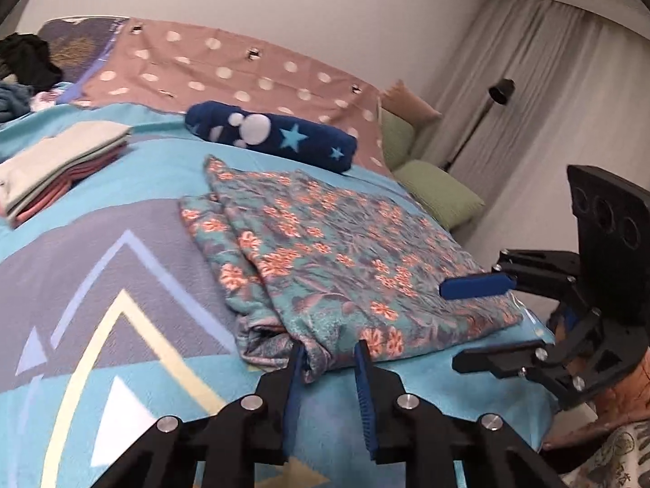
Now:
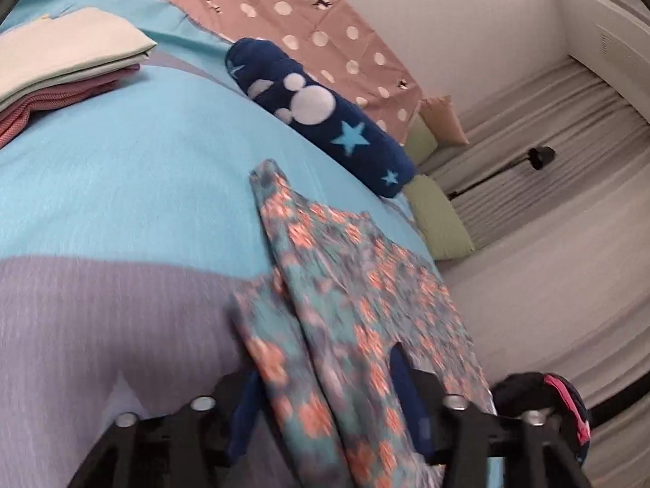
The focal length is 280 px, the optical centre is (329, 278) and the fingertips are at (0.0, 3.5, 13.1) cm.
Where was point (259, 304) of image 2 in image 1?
[192, 199]
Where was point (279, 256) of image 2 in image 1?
[211, 185]
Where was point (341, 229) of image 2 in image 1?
[273, 180]
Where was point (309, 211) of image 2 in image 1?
[243, 174]
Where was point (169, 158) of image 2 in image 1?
[156, 171]
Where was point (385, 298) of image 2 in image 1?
[317, 209]
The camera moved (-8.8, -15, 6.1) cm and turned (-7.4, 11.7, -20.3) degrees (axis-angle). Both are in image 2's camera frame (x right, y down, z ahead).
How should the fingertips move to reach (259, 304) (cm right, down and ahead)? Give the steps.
Same point in image 1: (192, 199)
Lens distortion: too large to triangulate
Depth ≈ 12.5 cm
Right of the camera = (x − centre x) × depth ÷ focal length = (259 − 329) × 12.5 ÷ 280 = -3.1 cm
Down from the camera = (y − centre y) × depth ÷ focal length = (304 − 278) × 12.5 ÷ 280 = 1.2 cm
Offset = (right, down, depth) − fingertips = (-3.1, 1.2, 12.5) − (0.0, 3.5, 13.1) = (-3.1, -2.3, -0.6) cm
Between the fingers? no
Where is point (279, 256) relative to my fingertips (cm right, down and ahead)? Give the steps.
Same point in image 1: (211, 185)
Lens distortion: too large to triangulate
Depth ≈ 14.5 cm
Right of the camera = (x − centre x) × depth ÷ focal length = (279 − 329) × 14.5 ÷ 280 = -2.6 cm
Down from the camera = (y − centre y) × depth ÷ focal length = (256 − 278) × 14.5 ÷ 280 = -1.1 cm
Offset = (right, down, depth) − fingertips = (-2.6, -1.1, 14.5) − (0.0, 3.5, 13.1) = (-2.6, -4.6, 1.4) cm
Between the fingers? no
